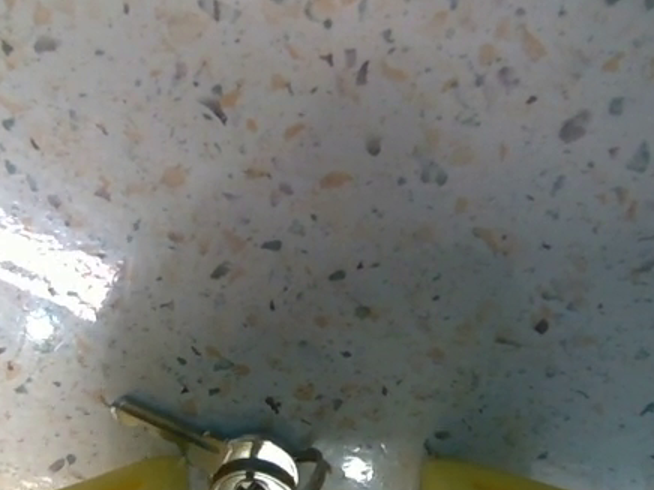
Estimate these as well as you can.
<question>How far from the spot at (443, 222) is the spot at (455, 96)? Report lengths in cm.</question>
<answer>1.6</answer>
<question>How far does the camera sit from the spot at (455, 96)? Report lengths in cm.</question>
<answer>7.6</answer>
<question>I want to know how far the spot at (443, 222) is from the camera. Report lengths in cm.</question>
<answer>8.1</answer>
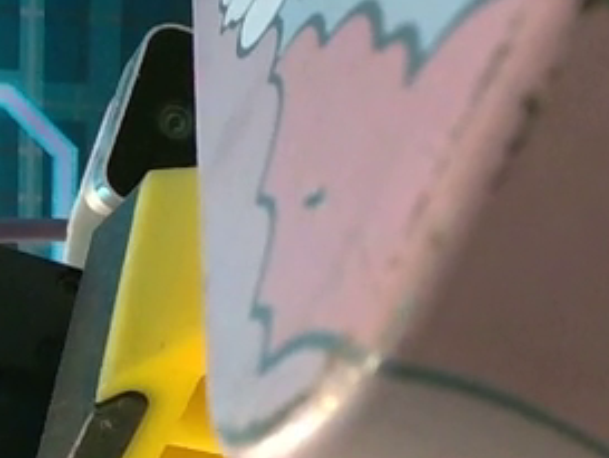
<question>How far from the spot at (68, 369) is the spot at (181, 249)? Report lengths in cm.</question>
<answer>3.2</answer>
<question>How far does the camera sit from the spot at (163, 161)? Report lengths in cm.</question>
<answer>18.9</answer>
<question>I want to know how far the spot at (474, 226) is from the camera. Report lengths in cm.</question>
<answer>3.9</answer>
